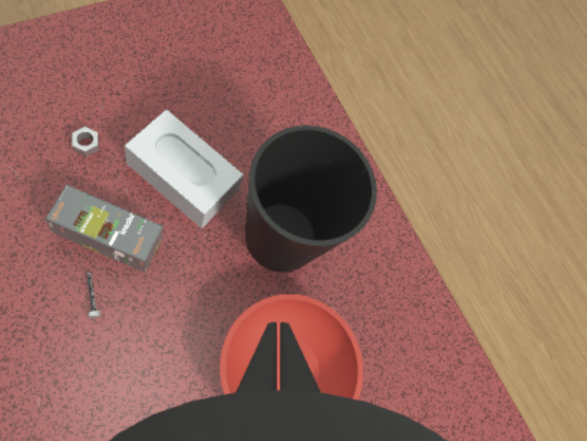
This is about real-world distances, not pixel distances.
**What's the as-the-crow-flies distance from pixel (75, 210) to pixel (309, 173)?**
144 mm

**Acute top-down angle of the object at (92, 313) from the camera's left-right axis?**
76 deg

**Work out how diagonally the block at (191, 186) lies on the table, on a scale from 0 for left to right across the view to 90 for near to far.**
39 deg

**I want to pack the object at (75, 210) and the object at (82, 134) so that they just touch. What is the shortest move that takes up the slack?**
32 mm

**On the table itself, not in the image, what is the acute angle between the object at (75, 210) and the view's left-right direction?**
20 deg

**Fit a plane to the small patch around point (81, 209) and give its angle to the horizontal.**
0 deg

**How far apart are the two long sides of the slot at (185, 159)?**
19 mm

